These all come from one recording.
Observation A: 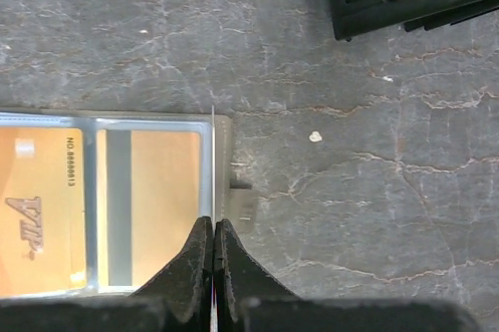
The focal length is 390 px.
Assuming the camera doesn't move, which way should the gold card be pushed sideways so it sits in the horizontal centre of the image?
Right.

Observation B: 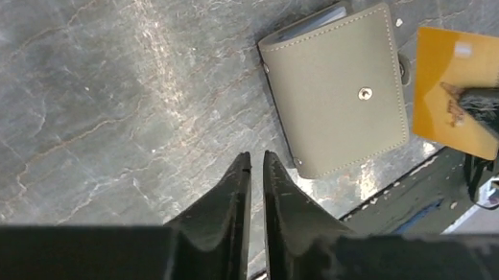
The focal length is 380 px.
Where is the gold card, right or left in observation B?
Right.

